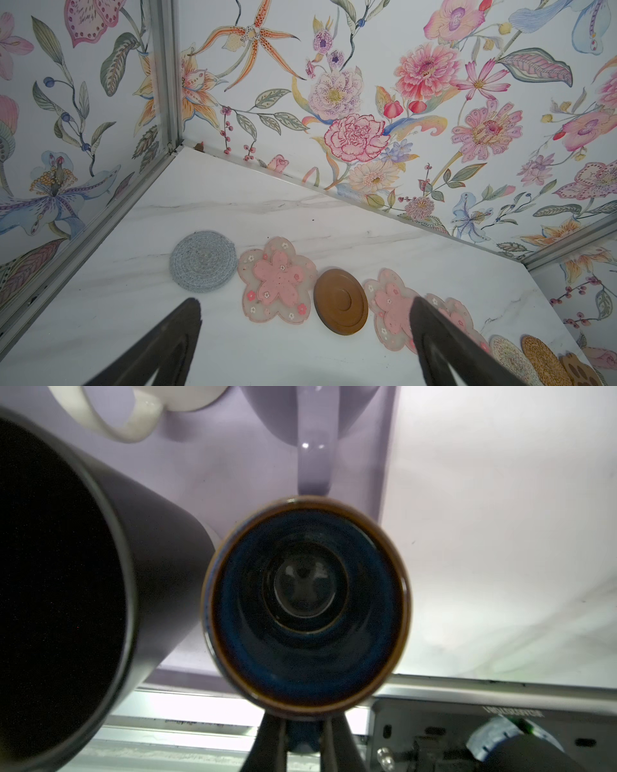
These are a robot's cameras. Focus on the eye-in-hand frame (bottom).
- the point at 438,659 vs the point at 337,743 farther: the point at 438,659
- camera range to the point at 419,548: 6.0 in
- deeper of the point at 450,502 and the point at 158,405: the point at 450,502
